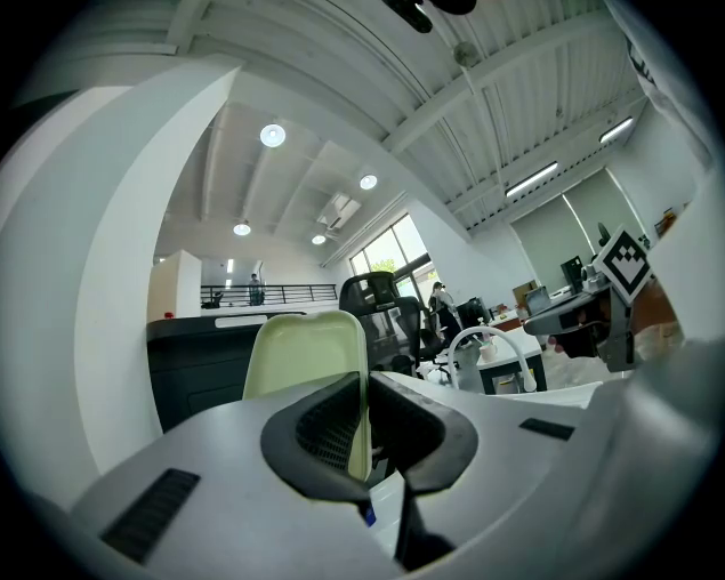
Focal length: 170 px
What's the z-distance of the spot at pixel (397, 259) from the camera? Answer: 614.7 centimeters
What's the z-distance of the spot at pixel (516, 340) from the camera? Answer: 98.6 centimeters
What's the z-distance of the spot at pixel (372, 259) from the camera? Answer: 690.1 centimeters
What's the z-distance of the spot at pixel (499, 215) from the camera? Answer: 362.0 centimeters
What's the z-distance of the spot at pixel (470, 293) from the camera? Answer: 426.8 centimeters
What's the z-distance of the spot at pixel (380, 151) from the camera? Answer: 134.7 centimeters
